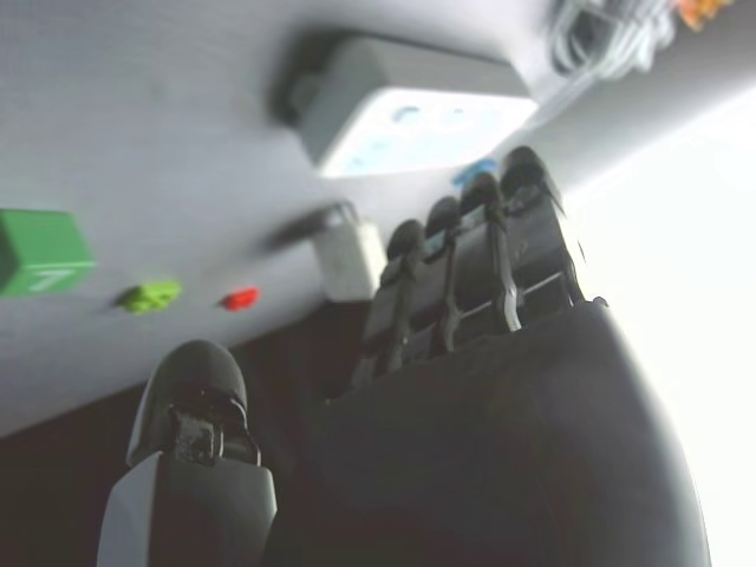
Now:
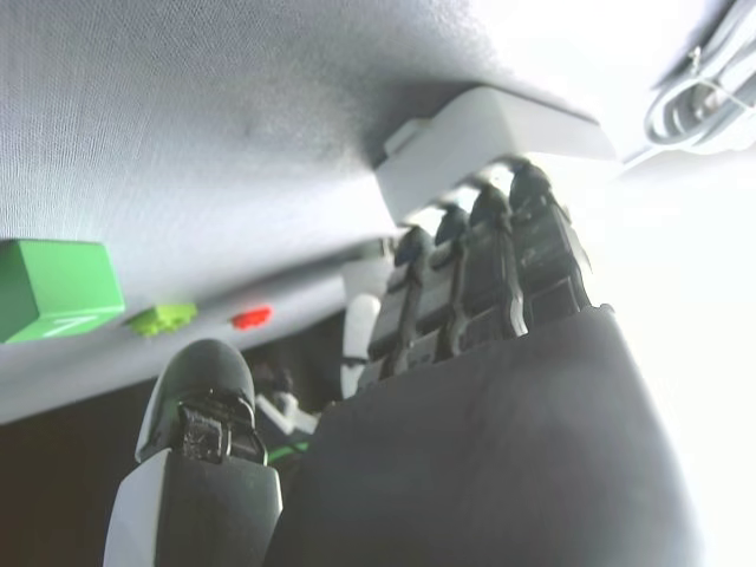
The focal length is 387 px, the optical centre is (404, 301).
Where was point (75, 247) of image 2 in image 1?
[46, 216]
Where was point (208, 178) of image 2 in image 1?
[141, 144]
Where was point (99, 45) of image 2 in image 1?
[19, 35]
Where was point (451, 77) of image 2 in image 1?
[326, 29]
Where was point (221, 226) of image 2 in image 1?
[171, 193]
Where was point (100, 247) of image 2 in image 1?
[68, 217]
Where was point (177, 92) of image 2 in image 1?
[89, 67]
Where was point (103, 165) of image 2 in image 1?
[50, 137]
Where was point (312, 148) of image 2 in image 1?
[224, 108]
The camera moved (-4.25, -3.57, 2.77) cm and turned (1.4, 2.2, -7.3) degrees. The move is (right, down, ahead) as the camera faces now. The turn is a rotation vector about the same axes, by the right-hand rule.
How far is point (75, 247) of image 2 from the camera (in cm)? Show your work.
Match in image 1: (46, 216)
Lens distortion: small
Corrected for the turn = (46, 216) rotated by (-1.4, -2.2, 7.3) degrees = (34, 176)
Parallax in y = 176 - 247 = -71 px
Pixels from centre = 176 - 301 = -125 px
Depth = (focal length * move down - pixels from centre * move ahead) / parallax = (387 * (-3.57) - (-125) * 2.77) / (-71) = (-1381.59 - (-346.25)) / (-71) = -1035.34 / (-71) = 14.6 cm
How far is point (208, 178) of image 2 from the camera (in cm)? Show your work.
Match in image 1: (141, 144)
Lens distortion: small
Corrected for the turn = (141, 144) rotated by (-1.4, -2.2, 7.3) degrees = (144, 117)
Parallax in x = 144 - 208 = -64 px
Pixels from centre = 144 - 404 = -260 px
Depth = (focal length * move right - pixels from centre * move ahead) / parallax = (387 * (-4.25) - (-260) * 2.77) / (-64) = (-1644.75 - (-720.2)) / (-64) = -924.55 / (-64) = 14.4 cm
